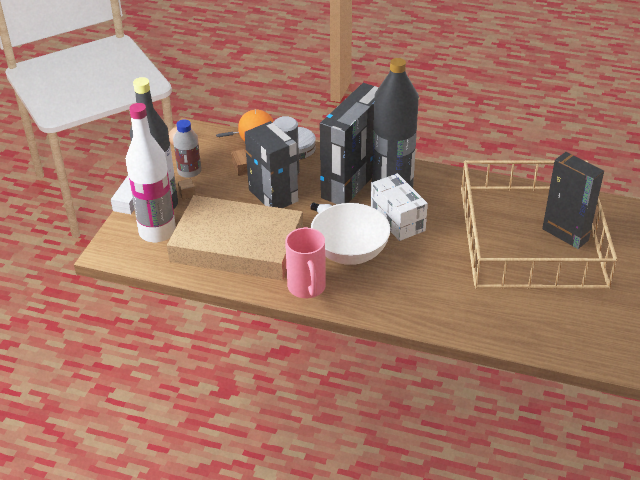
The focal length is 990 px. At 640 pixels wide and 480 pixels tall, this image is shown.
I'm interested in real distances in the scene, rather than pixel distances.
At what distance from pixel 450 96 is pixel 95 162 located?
1.405 meters

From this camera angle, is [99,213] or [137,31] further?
[137,31]

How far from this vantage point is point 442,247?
78.20 inches

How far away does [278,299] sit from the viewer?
1.884 metres

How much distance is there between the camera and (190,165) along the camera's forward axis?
84.45 inches

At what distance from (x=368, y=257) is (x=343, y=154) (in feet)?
0.746

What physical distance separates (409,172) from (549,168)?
5.470 feet

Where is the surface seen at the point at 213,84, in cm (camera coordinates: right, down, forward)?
(-43.2, -63.1, 403.9)

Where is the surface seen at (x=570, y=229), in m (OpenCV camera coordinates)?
(0.495, -0.021, 1.965)

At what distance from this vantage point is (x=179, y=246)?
1929 millimetres

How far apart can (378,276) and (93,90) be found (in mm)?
1608

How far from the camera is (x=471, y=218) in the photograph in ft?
6.486

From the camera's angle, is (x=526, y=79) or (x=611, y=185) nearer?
(x=611, y=185)

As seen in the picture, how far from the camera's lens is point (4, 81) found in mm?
4077

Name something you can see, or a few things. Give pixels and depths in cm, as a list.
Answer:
- box (347, 146): 198.9 cm

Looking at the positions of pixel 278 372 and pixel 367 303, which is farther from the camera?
pixel 278 372

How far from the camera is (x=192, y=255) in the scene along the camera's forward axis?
6.350 feet

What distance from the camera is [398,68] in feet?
6.284
